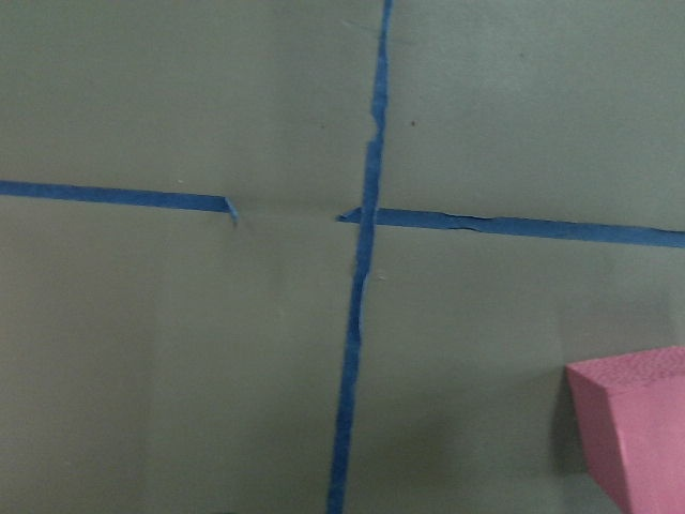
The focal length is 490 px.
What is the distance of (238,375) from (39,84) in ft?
0.78

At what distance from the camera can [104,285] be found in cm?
32.1

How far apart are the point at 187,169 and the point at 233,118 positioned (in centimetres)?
4.4

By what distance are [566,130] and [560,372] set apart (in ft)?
0.46

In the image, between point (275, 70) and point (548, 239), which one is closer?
point (548, 239)

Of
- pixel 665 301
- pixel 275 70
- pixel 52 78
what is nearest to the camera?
pixel 665 301

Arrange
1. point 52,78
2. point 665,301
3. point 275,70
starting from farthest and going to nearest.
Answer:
point 52,78, point 275,70, point 665,301

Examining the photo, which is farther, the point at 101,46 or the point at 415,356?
the point at 101,46

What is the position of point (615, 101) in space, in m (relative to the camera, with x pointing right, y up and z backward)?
(0.156, 0.088, -0.283)

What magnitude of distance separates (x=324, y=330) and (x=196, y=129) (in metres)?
0.15

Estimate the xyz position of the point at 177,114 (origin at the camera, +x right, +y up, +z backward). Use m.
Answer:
(-0.107, 0.091, -0.319)

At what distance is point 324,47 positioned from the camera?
0.31m

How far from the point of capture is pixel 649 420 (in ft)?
0.71

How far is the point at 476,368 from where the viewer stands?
287 millimetres

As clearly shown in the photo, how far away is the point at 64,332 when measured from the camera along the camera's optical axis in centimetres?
32.3

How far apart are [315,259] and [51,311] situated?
7.05 inches

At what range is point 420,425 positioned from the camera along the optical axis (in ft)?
0.95

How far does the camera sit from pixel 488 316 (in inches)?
11.31

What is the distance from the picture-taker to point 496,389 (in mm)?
285

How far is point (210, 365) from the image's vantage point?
0.31 m

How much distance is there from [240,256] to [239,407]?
9.3cm

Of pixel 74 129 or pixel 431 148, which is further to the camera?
pixel 74 129

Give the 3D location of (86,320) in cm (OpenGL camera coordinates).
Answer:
(-16.7, -4.2, -32.1)
